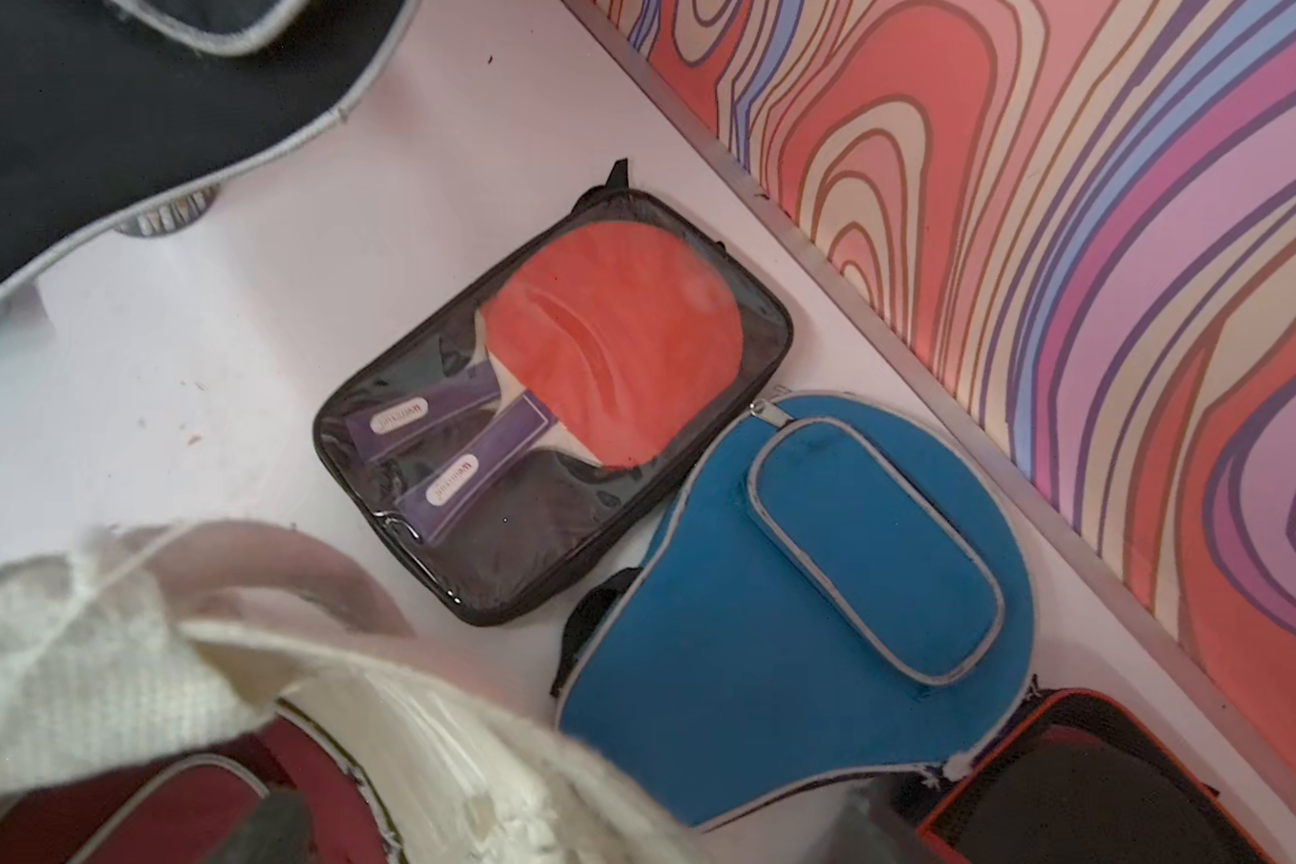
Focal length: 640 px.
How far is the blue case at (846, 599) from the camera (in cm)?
35.3
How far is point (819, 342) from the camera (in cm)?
45.0
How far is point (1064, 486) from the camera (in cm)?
42.6
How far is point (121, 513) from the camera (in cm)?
37.8
